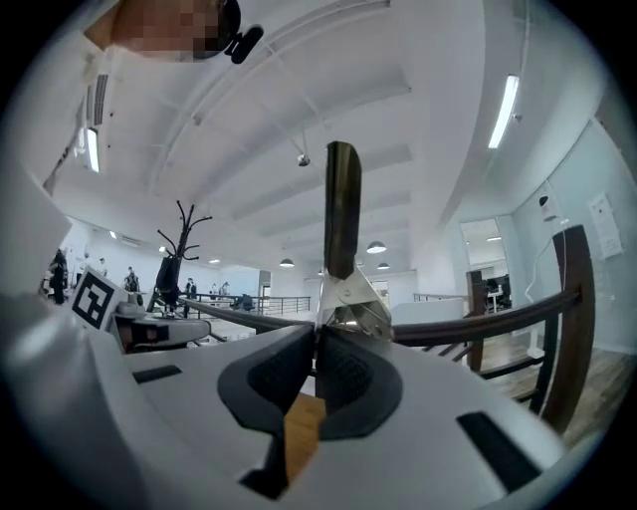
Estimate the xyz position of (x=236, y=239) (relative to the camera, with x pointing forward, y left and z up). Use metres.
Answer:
(5.504, 3.327, 0.460)

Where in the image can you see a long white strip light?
(505, 110)

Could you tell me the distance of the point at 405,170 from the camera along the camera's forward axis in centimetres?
282.6

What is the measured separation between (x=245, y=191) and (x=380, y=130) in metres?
3.384

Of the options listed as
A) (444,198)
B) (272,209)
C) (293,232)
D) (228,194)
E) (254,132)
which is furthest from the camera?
(293,232)

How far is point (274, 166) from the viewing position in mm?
2863

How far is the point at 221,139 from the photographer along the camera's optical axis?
204.5 centimetres

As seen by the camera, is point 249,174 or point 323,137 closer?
point 323,137

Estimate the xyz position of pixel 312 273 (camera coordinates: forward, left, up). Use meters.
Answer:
(6.991, 0.381, -1.050)

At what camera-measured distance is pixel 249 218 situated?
15.740ft

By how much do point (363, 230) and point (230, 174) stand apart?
436.2 centimetres

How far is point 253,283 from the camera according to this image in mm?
6474

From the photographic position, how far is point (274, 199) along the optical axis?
13.079 feet

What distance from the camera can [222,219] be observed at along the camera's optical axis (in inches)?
186.15

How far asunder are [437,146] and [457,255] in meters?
1.945

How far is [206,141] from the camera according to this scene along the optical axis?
6.568ft

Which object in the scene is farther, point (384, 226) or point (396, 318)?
point (384, 226)

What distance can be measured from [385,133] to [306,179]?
1932 mm
